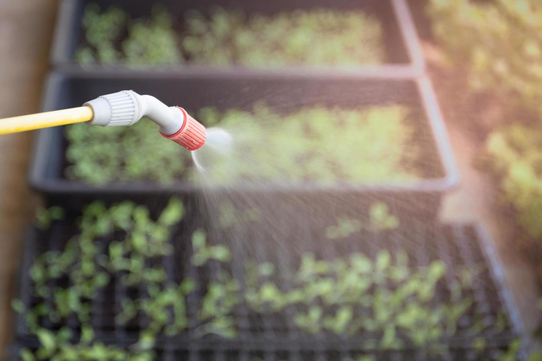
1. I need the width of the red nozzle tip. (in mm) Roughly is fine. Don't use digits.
Twenty-three millimetres.
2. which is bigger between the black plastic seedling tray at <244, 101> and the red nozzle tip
The black plastic seedling tray.
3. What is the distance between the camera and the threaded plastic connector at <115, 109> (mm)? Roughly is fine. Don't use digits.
Five hundred twenty-nine millimetres.
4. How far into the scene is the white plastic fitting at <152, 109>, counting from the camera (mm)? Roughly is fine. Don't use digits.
Five hundred sixty-one millimetres.
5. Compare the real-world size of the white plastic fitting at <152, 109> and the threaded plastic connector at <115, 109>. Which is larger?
The white plastic fitting.
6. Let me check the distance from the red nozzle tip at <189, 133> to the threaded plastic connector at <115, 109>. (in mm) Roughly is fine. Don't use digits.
Seventy-eight millimetres.
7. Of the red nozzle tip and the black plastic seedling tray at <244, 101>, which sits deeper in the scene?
The black plastic seedling tray.
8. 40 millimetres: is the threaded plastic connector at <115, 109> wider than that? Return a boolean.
False
